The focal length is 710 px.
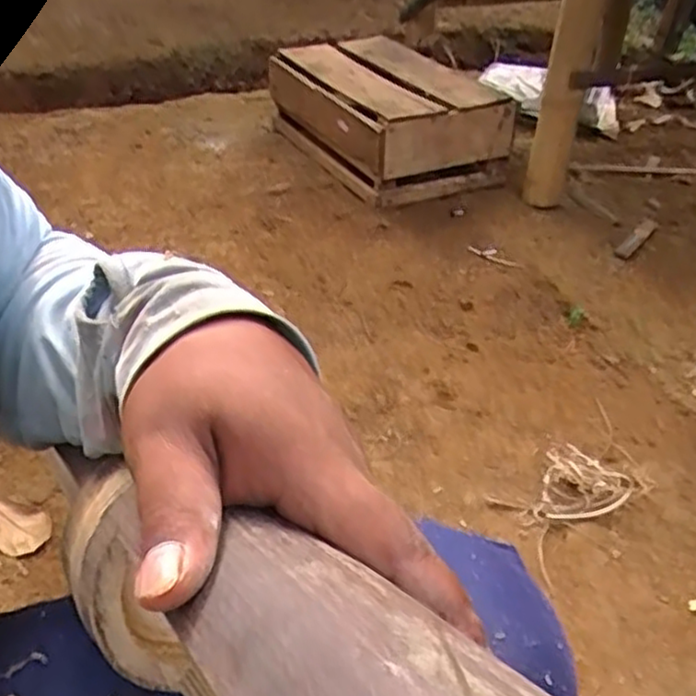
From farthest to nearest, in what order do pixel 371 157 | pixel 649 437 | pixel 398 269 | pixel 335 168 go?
pixel 335 168 > pixel 371 157 > pixel 398 269 > pixel 649 437

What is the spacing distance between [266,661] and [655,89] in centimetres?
233.7

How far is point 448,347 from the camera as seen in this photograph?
117.6 cm

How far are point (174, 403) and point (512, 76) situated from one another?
7.072 feet

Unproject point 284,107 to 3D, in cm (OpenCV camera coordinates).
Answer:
(-16.1, -61.5, 181.9)

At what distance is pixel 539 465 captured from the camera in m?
0.95

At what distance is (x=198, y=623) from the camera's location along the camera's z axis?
0.592ft

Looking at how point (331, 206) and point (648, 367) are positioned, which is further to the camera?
point (331, 206)

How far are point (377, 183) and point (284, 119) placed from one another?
50.8 cm

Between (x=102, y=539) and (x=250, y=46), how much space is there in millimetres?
2676

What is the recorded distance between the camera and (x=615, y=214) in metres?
1.49

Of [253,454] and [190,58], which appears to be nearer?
[253,454]

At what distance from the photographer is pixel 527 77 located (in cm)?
210.6

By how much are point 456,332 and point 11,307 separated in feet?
3.15

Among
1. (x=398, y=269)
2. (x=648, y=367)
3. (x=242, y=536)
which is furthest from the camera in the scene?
(x=398, y=269)

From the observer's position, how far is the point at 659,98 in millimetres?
2121

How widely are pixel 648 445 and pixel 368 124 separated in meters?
0.85

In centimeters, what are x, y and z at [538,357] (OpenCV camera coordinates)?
(31.5, 1.6, 118.0)

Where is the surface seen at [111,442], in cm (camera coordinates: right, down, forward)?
(-9.4, 3.8, 28.4)

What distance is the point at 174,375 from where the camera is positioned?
0.24 metres

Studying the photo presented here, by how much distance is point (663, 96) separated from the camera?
207.1 cm

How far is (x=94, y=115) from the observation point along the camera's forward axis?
2.00 metres

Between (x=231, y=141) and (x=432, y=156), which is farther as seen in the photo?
(x=231, y=141)
